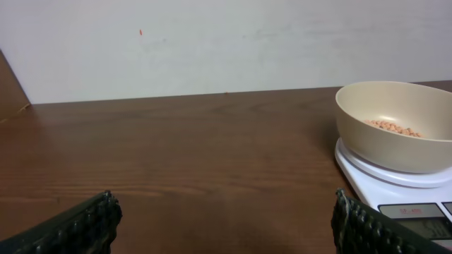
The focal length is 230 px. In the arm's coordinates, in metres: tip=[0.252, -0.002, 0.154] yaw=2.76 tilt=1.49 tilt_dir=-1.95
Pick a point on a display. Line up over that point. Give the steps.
Display: at (431, 228)
Going straight down, the gripper lands: below the picture
Gap right in the picture ≈ 0.201 m
Gap up in the picture ≈ 0.083 m
Picture right, in the arm's axes = (cos(yaw), sin(yaw)) = (cos(2.76), sin(2.76)) = (-0.928, 0.372)
Picture up, in the arm's axes = (-sin(yaw), cos(yaw)) = (-0.372, -0.928)
Move = gap right · picture right + gap up · picture up = 0.201 · (-0.928, 0.372) + 0.083 · (-0.372, -0.928) = (-0.217, -0.002) m
Target = tip + move = (0.252, -0.002) + (-0.217, -0.002) = (0.035, -0.004) m
Distance to move = √((-0.217)² + (-0.002)²) = 0.217 m
Lined up before the move (within 0.02 m)? 0.217 ≥ 0.02, so no
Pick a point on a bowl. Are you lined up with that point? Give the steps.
Bowl: at (412, 105)
Going straight down, the gripper lands: below the picture
Gap right in the picture ≈ 0.277 m
Gap up in the picture ≈ 0.251 m
Picture right, in the arm's axes = (cos(yaw), sin(yaw)) = (cos(2.76), sin(2.76)) = (-0.928, 0.372)
Picture up, in the arm's axes = (-sin(yaw), cos(yaw)) = (-0.372, -0.928)
Move = gap right · picture right + gap up · picture up = 0.277 · (-0.928, 0.372) + 0.251 · (-0.372, -0.928) = (-0.350, -0.130) m
Target = tip + move = (0.252, -0.002) + (-0.350, -0.130) = (-0.098, -0.132) m
Distance to move = √((-0.350)² + (-0.130)²) = 0.373 m
Lined up (within 0.02 m)? 0.373 ≥ 0.02, so no
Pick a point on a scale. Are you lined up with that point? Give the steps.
Scale: at (410, 197)
Going straight down, the gripper lands: below the picture
Gap right in the picture ≈ 0.203 m
Gap up in the picture ≈ 0.119 m
Picture right, in the arm's axes = (cos(yaw), sin(yaw)) = (cos(2.76), sin(2.76)) = (-0.928, 0.372)
Picture up, in the arm's axes = (-sin(yaw), cos(yaw)) = (-0.372, -0.928)
Move = gap right · picture right + gap up · picture up = 0.203 · (-0.928, 0.372) + 0.119 · (-0.372, -0.928) = (-0.233, -0.035) m
Target = tip + move = (0.252, -0.002) + (-0.233, -0.035) = (0.019, -0.037) m
Distance to move = √((-0.233)² + (-0.035)²) = 0.236 m
Lined up (within 0.02 m)? 0.236 ≥ 0.02, so no
